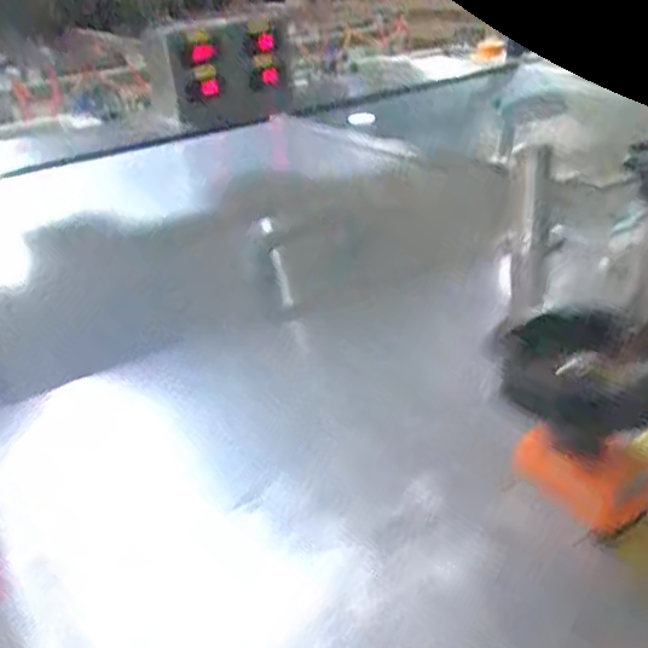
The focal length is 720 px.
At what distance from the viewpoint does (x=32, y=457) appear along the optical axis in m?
0.588

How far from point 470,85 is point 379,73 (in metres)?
1.245

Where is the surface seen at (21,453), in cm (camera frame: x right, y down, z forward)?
(-24.7, 10.6, 58.4)

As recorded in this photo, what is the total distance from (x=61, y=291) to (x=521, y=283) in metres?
0.494

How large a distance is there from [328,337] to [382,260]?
0.110 m

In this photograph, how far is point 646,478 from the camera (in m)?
0.381

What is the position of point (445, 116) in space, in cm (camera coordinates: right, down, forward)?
(25.2, -43.1, 148.8)

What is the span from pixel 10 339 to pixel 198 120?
0.742m

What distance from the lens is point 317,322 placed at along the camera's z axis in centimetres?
83.1

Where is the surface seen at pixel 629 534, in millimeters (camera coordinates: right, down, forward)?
(162, 112, 381)

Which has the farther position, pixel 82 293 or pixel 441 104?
pixel 441 104

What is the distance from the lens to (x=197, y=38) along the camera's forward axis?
1.298 metres

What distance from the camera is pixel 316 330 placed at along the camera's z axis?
32.68 inches

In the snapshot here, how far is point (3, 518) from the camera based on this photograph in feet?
1.935

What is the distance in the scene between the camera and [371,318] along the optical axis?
33.24 inches

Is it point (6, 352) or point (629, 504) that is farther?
point (6, 352)

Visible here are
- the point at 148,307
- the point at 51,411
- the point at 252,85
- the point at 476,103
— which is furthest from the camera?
the point at 476,103

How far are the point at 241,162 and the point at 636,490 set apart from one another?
1143 mm

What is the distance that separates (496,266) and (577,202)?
107 millimetres

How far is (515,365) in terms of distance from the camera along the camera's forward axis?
0.388 m

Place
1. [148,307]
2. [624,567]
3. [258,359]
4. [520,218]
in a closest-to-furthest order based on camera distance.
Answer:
[624,567] → [520,218] → [258,359] → [148,307]

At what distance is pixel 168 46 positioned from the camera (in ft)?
4.219

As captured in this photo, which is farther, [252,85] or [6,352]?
[252,85]
